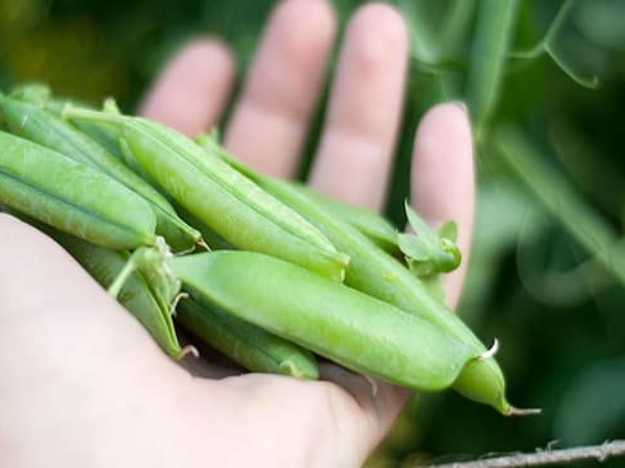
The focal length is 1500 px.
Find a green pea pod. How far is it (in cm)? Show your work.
Location: (392, 288)
Endpoints: (204, 140), (519, 410)
Apparent size = sqrt((519 - 204)**2 + (410 - 140)**2) = 415 px
Physical size ~ 9.0 cm
Distance = focal length * physical size / apparent size = 1500 * 9.0 / 415 = 32.5 cm
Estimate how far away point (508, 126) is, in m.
0.42
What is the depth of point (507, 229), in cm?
42.7
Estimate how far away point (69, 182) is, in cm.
31.4
